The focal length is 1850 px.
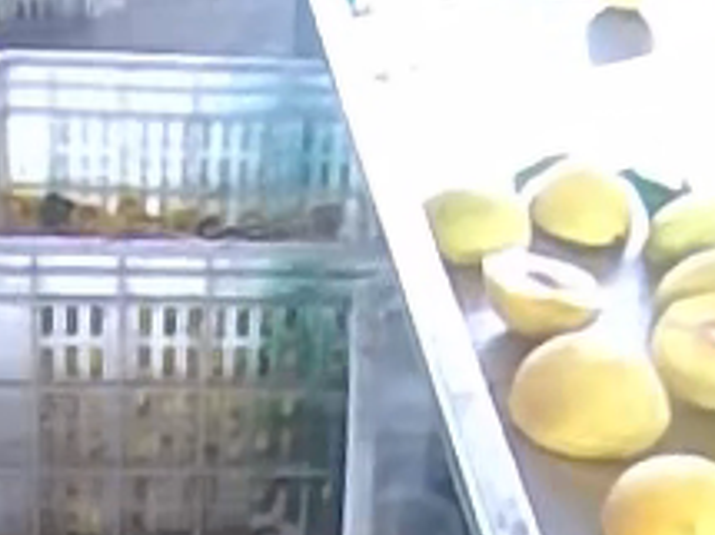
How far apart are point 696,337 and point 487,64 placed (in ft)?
1.59

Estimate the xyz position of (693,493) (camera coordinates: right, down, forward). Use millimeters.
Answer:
(147, 99, 810)

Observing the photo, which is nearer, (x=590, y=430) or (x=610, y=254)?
(x=590, y=430)

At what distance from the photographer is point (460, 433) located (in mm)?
800

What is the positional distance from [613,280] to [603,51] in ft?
1.48

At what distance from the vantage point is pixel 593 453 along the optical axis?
2.900 feet

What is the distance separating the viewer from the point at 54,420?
4.603ft

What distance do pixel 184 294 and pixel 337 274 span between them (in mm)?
118

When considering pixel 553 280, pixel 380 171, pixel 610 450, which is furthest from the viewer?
pixel 380 171

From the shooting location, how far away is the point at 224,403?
1.40 metres

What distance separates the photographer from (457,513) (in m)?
1.20

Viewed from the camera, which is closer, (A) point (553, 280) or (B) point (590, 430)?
(B) point (590, 430)

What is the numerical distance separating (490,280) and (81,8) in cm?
161.4

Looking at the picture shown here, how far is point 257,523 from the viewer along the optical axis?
1.46 meters

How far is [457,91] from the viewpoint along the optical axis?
4.322 ft

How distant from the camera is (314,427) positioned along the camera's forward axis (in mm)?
1419

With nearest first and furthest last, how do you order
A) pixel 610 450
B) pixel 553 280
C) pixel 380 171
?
pixel 610 450, pixel 553 280, pixel 380 171

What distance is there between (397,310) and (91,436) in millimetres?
273

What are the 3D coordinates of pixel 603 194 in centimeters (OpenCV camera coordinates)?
(14.1, -4.2, 106.2)

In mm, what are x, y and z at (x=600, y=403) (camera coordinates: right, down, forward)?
(116, 65, 886)

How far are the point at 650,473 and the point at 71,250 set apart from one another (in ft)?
2.01

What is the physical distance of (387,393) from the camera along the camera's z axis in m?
1.33

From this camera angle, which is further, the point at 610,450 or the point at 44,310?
the point at 44,310
